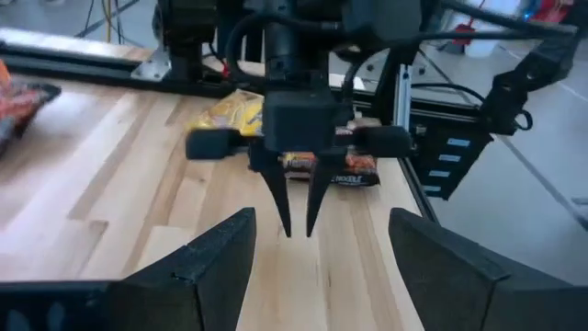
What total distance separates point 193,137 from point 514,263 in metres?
0.225

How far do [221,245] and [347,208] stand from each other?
0.309 m

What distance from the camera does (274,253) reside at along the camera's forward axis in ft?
1.007

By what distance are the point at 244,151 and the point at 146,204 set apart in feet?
0.496

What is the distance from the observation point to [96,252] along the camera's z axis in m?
0.278

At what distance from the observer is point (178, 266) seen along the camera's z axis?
0.064 metres

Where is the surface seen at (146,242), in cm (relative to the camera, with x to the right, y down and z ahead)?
(-14.9, 7.4, 29.4)

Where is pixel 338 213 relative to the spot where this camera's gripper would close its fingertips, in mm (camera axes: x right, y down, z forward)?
(41, 36, 252)

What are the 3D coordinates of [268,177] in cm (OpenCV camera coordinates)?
(-2.4, 0.8, 25.3)

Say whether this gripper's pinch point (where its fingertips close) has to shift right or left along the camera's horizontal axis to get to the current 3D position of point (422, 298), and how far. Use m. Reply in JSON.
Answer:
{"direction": "right", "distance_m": 0.025}

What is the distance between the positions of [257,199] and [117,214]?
0.151 metres

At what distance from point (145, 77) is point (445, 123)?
53.9 cm

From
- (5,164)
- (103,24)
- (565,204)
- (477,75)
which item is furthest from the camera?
(477,75)

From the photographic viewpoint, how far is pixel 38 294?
0.116ft

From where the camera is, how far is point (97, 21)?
2845 mm

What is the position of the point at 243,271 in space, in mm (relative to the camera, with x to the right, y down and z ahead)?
(-16, 31, 89)

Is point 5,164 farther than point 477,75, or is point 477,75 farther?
point 477,75

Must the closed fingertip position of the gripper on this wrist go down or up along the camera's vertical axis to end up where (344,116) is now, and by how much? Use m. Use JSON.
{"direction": "up", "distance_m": 0.053}

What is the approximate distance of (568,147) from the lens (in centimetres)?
236.0

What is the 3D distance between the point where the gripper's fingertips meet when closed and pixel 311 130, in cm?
9.3

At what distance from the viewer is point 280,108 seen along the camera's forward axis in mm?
185

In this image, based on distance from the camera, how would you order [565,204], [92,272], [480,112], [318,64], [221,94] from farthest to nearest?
[565,204] > [480,112] > [221,94] > [92,272] > [318,64]

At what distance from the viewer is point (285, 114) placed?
0.186 meters

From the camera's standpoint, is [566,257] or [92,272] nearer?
[92,272]

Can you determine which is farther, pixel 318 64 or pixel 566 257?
pixel 566 257

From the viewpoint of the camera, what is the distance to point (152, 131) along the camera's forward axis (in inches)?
16.78

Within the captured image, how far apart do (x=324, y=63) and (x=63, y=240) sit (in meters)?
0.293
